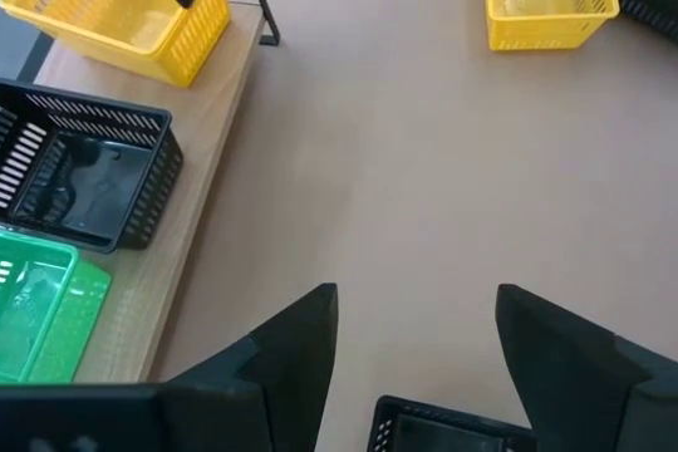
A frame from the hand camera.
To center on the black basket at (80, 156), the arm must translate left.
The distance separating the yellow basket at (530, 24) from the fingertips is 37.9 cm.
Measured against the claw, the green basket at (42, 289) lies left.
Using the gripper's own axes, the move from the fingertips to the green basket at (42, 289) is 29.0 cm left, 10.3 cm down and 19.7 cm forward.
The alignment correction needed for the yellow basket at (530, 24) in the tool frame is 13.2 cm right and 10.9 cm up.
